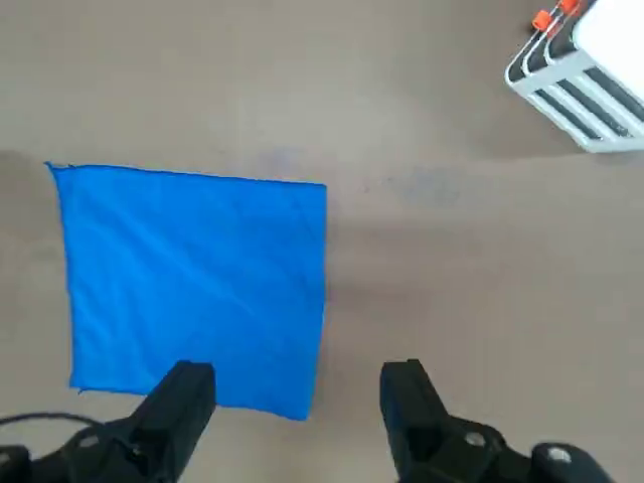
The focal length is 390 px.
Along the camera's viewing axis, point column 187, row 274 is 559 mm out.
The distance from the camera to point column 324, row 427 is 601 mm.
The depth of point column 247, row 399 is 593 mm.
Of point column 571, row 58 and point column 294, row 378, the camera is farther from point column 294, row 378.
